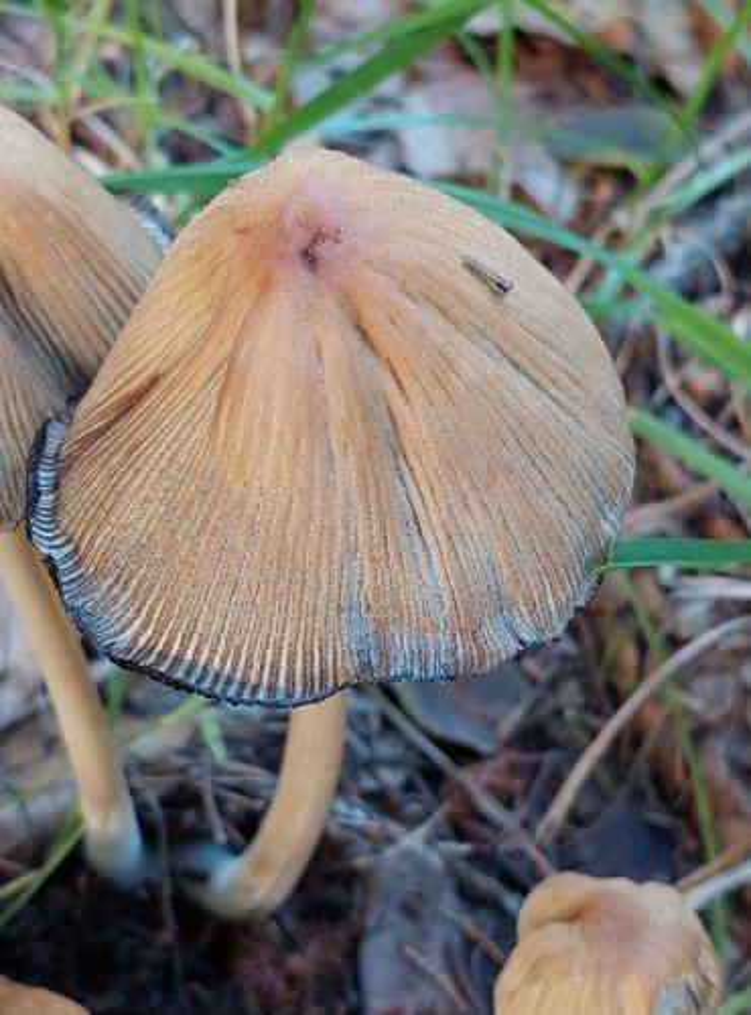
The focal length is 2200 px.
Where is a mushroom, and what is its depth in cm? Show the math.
Location: (333, 465)
Edges: (193, 861), (467, 210)
Size in the image = √((467 - 193)² + (861 - 210)²) = 706 px
Real size ≈ 4.1 cm
Distance = focal length · real size / size in the image = 2200 · 4.1 / 706 = 12.8 cm
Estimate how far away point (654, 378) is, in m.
0.21
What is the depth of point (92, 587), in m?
0.13
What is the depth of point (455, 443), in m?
0.13
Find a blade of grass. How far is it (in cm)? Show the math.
Location: (687, 754)
Edges: (626, 575), (723, 961)
Size in the image = √((723 - 626)² + (961 - 575)²) = 398 px
Real size ≈ 3.3 cm
Distance = focal length · real size / size in the image = 2200 · 3.3 / 398 = 18.2 cm
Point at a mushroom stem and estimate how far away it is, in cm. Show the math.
Location: (279, 823)
Edges: (218, 914), (346, 693)
Size in the image = √((346 - 218)² + (914 - 693)²) = 255 px
Real size ≈ 1.9 cm
Distance = focal length · real size / size in the image = 2200 · 1.9 / 255 = 16.4 cm
